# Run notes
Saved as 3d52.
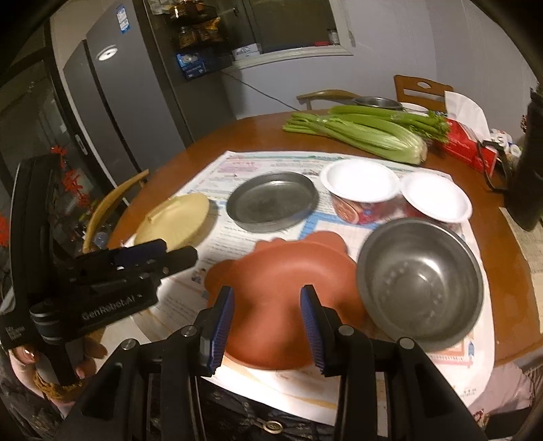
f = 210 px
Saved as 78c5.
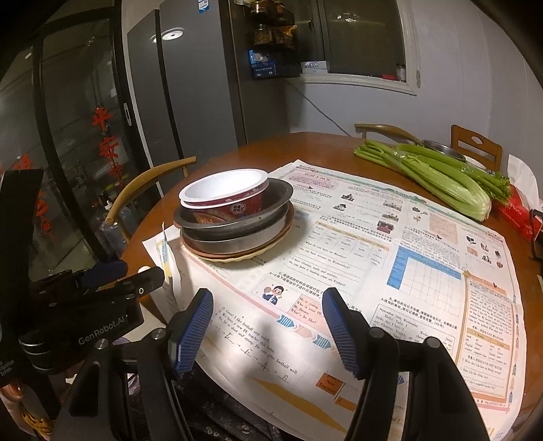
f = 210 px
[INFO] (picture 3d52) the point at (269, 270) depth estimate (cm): 22.9
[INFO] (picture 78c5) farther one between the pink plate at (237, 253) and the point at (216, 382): pink plate at (237, 253)
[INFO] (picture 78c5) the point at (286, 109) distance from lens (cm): 132.8
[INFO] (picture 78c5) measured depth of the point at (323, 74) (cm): 105.6
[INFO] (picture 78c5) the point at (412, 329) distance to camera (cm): 15.7
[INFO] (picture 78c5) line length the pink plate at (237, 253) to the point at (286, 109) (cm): 147.9
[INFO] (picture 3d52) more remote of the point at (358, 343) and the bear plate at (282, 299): bear plate at (282, 299)
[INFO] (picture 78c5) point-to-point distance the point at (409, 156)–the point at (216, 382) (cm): 53.4
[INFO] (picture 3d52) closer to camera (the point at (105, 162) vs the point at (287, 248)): point at (287, 248)
